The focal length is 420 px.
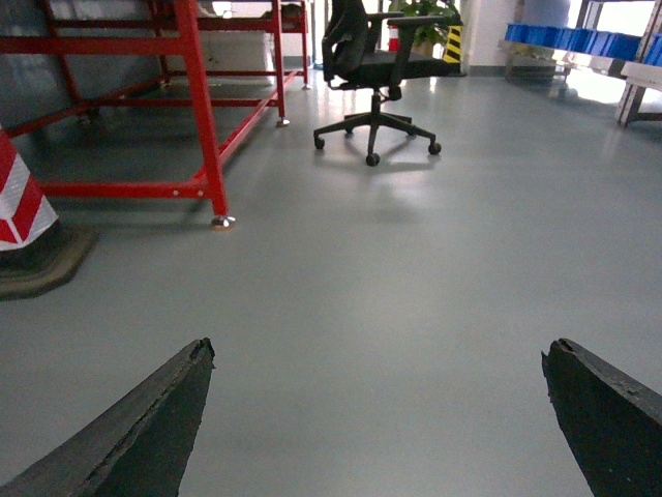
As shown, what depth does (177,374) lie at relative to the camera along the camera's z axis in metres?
0.086

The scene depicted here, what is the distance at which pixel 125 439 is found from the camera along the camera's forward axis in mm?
71

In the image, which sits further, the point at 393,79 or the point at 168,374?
the point at 393,79

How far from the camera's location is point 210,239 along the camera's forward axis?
1343 mm

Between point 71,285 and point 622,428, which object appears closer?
point 622,428

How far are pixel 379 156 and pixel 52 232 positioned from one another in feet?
4.360

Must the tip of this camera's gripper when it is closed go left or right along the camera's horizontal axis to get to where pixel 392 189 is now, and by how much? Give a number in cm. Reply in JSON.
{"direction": "right", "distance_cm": 21.5}

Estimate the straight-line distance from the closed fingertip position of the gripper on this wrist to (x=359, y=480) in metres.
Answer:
0.664

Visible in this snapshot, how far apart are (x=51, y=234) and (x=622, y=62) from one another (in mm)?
2959

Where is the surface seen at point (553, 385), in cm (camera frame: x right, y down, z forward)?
(5.0, 3.0, 9.6)

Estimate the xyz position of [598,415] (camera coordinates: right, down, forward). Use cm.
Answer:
(5.1, 3.1, 8.0)

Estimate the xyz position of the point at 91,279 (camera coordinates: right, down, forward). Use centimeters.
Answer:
(-68.7, 5.8, 115.0)

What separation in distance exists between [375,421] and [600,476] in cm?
73.1

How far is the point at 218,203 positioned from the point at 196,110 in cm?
30.1

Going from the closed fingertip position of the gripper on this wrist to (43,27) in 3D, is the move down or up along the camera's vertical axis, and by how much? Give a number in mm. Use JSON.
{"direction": "up", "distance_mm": 1329}

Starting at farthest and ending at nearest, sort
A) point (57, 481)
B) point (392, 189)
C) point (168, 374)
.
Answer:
point (392, 189) → point (168, 374) → point (57, 481)

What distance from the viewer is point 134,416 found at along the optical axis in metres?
0.074

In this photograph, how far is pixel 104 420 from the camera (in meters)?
0.074

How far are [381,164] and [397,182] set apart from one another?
0.239m

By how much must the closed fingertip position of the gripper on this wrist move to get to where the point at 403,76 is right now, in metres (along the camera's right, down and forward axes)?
(0.292, -0.857, 1.786)

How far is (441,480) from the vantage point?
2.201 ft

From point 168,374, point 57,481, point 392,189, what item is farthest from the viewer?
point 392,189

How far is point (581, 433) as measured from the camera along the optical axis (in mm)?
86

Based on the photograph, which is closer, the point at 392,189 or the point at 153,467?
the point at 153,467

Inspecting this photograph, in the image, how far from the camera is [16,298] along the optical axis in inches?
42.30

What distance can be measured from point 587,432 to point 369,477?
2.217 feet

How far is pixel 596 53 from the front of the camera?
8.687 ft
